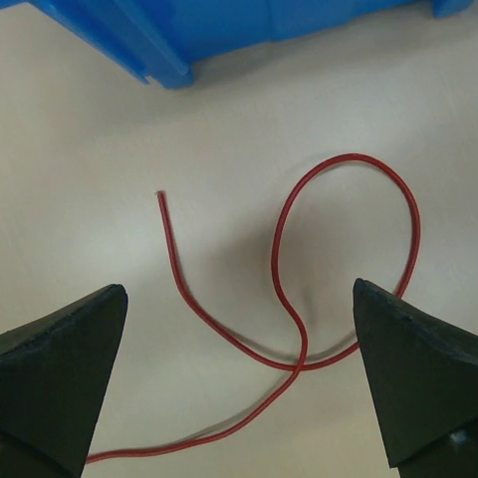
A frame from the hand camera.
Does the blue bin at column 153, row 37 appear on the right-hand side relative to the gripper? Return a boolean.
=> False
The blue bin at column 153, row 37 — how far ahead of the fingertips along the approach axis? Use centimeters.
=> 6.1
